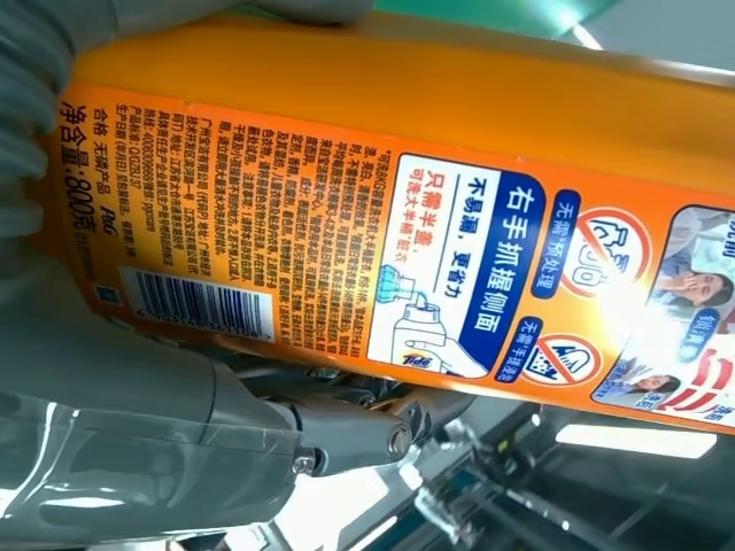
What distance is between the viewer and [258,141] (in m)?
0.081

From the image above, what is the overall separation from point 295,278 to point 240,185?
1.9 cm

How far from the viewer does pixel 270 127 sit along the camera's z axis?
0.081 metres

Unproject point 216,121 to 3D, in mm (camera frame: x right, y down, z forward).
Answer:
(-25, -25, 82)

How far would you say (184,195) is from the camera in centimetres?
8.7

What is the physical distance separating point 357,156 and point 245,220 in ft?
0.074

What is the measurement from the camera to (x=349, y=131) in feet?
0.269

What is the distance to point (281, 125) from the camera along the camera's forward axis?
81 millimetres

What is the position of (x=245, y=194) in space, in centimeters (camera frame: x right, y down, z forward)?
(-2.1, -1.4, 8.5)

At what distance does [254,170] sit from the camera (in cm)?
8.3

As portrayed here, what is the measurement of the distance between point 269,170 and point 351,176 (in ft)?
0.045

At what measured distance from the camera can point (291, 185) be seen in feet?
0.274

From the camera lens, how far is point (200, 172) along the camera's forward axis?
0.085 m
